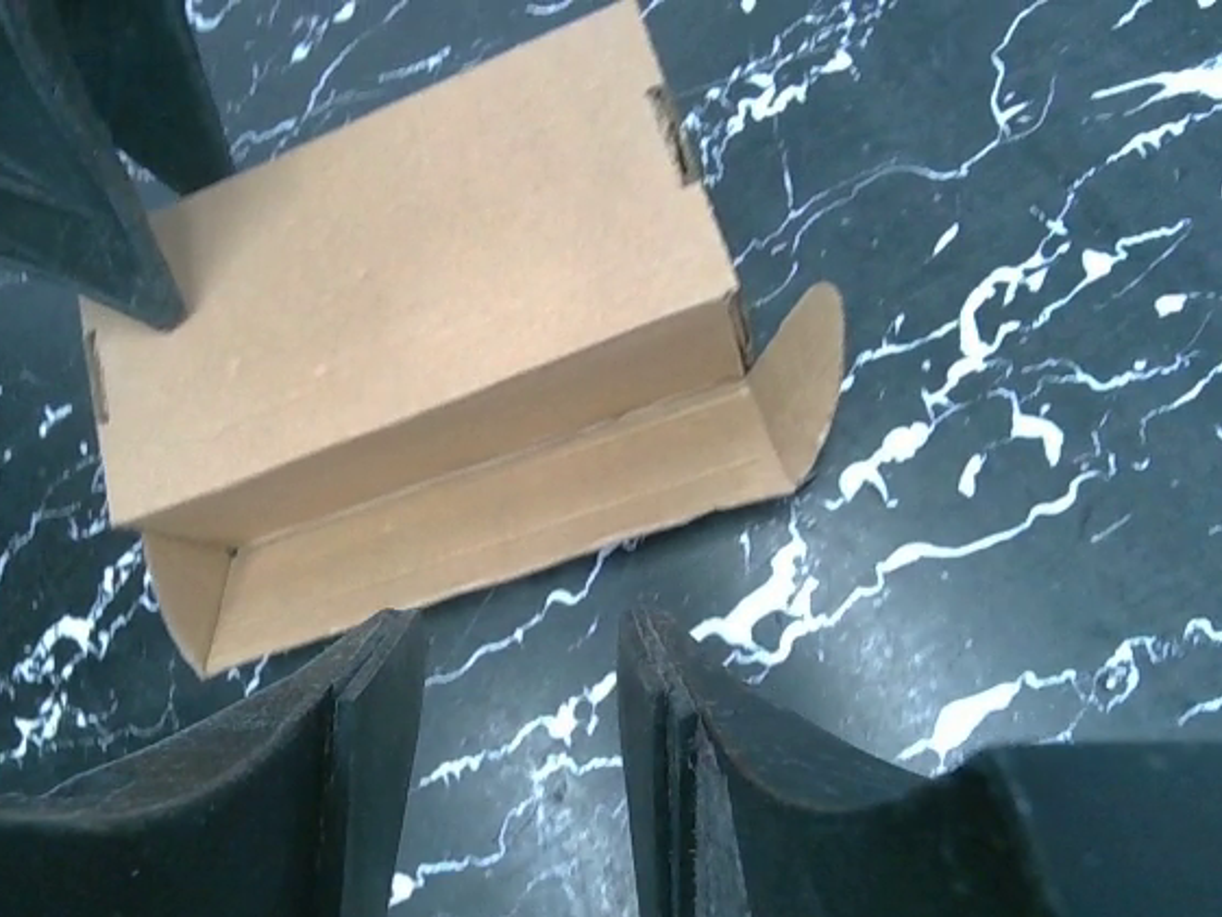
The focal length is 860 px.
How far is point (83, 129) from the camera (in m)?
0.197
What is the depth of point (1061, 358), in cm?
23.0
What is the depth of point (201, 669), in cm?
27.1
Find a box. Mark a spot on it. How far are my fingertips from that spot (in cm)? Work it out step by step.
Where the fingertips would meet: pixel (514, 627), depth ≈ 14.9 cm
Box: pixel (456, 369), depth ≈ 21.8 cm
Forward = object depth − fingertip depth = 21.8 − 14.9 = 6.9 cm
Right of the fingertips ≈ -1.9 cm
Down from the fingertips ≈ -5.8 cm
Distance = √(forward² + right² + down²) = √(6.9² + (-1.9)² + (-5.8)²) = 9.2 cm
